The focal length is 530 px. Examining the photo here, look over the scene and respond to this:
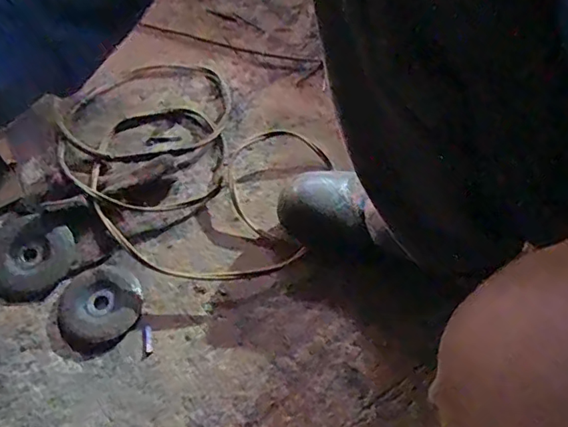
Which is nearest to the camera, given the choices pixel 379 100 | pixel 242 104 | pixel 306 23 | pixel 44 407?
pixel 379 100

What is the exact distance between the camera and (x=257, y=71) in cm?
75.4

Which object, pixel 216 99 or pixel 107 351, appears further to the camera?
pixel 216 99

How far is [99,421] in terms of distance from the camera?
0.504m

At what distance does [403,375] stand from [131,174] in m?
0.384

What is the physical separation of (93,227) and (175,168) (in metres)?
0.121

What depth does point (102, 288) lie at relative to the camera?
0.567 m

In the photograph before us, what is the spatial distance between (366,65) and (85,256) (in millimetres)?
399

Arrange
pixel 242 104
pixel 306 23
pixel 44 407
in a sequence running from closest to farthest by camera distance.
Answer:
1. pixel 44 407
2. pixel 242 104
3. pixel 306 23

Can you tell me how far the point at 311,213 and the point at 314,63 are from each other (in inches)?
11.27

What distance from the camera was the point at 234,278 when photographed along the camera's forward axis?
0.577 m

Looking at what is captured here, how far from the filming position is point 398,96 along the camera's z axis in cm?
35.2

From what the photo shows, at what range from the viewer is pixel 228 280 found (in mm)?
576

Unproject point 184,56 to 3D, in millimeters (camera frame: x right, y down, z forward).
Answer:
(-145, -227, 764)

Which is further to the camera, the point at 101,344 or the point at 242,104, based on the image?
the point at 242,104

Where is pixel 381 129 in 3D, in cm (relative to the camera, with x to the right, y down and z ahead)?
(6.7, -5.8, 36.5)

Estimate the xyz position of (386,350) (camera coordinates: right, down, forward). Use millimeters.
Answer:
(107, 143, 551)

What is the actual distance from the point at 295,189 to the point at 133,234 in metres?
0.194

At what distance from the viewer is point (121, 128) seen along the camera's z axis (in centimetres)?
68.8

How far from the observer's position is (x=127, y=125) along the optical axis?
0.691m

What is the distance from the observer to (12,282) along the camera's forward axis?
57.7 cm

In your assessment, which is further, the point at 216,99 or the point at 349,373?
the point at 216,99

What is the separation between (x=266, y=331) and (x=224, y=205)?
0.163 m
